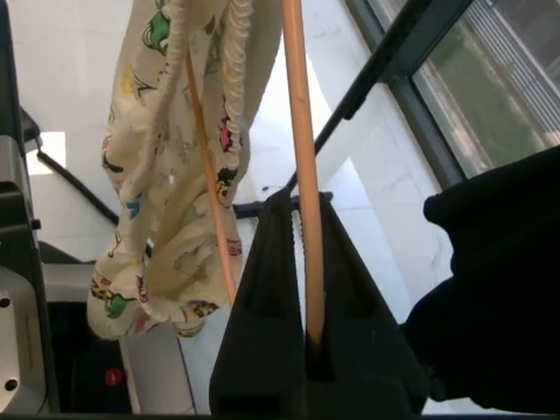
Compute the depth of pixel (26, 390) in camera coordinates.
Approx. 27.7 centimeters
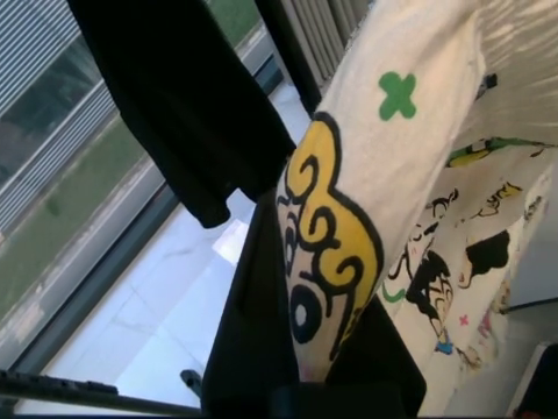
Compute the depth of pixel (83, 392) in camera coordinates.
Approx. 56.9 centimeters
